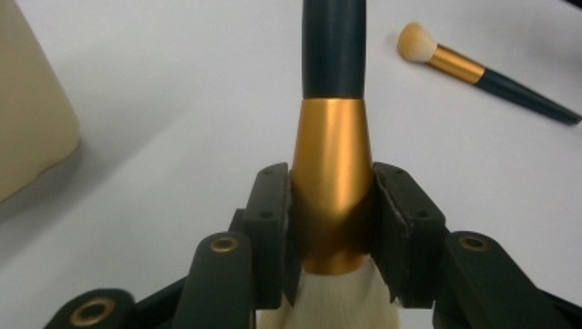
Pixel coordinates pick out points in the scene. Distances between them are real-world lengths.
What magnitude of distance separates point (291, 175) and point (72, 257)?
0.13m

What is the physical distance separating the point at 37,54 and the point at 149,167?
0.244 feet

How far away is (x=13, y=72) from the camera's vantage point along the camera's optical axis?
129mm

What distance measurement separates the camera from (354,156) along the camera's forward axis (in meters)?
0.08

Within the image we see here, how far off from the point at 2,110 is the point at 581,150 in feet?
1.27

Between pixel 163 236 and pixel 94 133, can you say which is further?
pixel 94 133

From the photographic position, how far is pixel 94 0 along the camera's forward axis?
0.26 m

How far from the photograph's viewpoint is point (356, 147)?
8.0 cm

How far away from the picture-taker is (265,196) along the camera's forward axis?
0.08 m

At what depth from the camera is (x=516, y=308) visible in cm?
4.9

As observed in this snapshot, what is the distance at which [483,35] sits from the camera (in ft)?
1.13

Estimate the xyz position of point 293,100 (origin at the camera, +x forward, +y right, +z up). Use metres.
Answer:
(0.240, 0.002, 0.046)

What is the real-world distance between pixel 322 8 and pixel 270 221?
0.05 meters

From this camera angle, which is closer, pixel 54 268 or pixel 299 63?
pixel 54 268

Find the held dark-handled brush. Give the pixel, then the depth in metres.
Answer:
[331,176], 0.080 metres

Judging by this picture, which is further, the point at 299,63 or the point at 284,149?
the point at 299,63

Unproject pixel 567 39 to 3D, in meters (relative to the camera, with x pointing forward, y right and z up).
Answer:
(0.376, 0.320, 0.145)

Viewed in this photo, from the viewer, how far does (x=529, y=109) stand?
290mm
